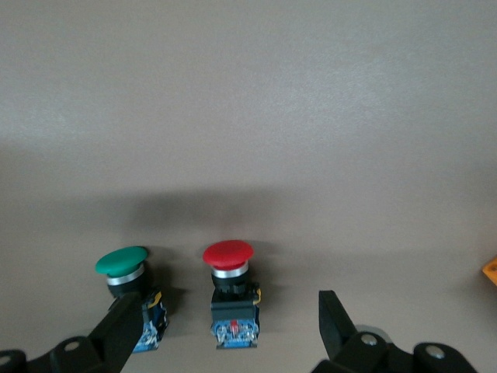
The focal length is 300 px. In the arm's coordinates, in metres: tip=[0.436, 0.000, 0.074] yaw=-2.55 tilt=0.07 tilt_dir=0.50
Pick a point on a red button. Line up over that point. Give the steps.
Red button: pixel (231, 292)
Where the gripper would land: (239, 261)
Offset right in the picture ≈ -0.008 m
Offset up in the picture ≈ -0.026 m
Picture right, in the arm's axes = (cos(yaw), sin(yaw)) = (cos(-2.55), sin(-2.55)) = (-0.830, -0.558)
Picture up, in the arm's axes = (-sin(yaw), cos(yaw)) = (0.558, -0.830)
Move = offset right · picture right + offset up · picture up = -0.008 · (-0.830, -0.558) + (-0.026) · (0.558, -0.830) = (-0.008, 0.026) m
Target = tip + move = (0.436, 0.000) + (-0.008, 0.026) = (0.428, 0.026) m
Length of the move = √((-0.008)² + 0.026²) = 0.027 m
Lined up already (within 0.02 m)? 0.027 ≥ 0.02, so no
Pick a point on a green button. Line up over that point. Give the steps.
Green button: pixel (124, 276)
Where the gripper would land: (239, 261)
Offset right in the picture ≈ -0.090 m
Offset up in the picture ≈ -0.013 m
Picture right, in the arm's axes = (cos(yaw), sin(yaw)) = (cos(-2.55), sin(-2.55)) = (-0.830, -0.558)
Picture up, in the arm's axes = (-sin(yaw), cos(yaw)) = (0.558, -0.830)
Move = offset right · picture right + offset up · picture up = -0.090 · (-0.830, -0.558) + (-0.013) · (0.558, -0.830) = (0.067, 0.061) m
Target = tip + move = (0.436, 0.000) + (0.067, 0.061) = (0.503, 0.061) m
Length of the move = √(0.067² + 0.061²) = 0.091 m
Lined up already (within 0.02 m)? 0.091 ≥ 0.02, so no
